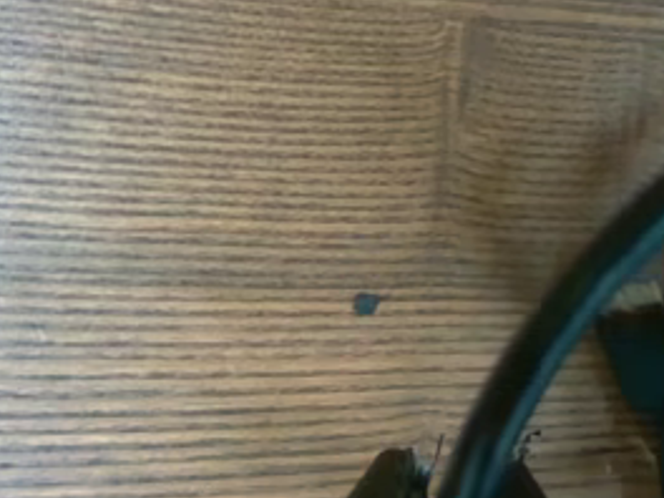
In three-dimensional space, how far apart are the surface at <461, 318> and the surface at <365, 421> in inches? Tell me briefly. Roughly 1.0 inches.
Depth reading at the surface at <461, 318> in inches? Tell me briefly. Around 5.9 inches.
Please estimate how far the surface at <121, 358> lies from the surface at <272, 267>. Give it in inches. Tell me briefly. Close to 1.1 inches.
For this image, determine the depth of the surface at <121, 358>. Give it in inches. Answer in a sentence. It's 5.7 inches away.
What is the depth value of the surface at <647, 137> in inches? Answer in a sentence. It's about 6.0 inches away.
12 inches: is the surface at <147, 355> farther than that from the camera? No.
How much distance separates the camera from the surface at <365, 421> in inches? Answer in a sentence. I'd say 5.9 inches.
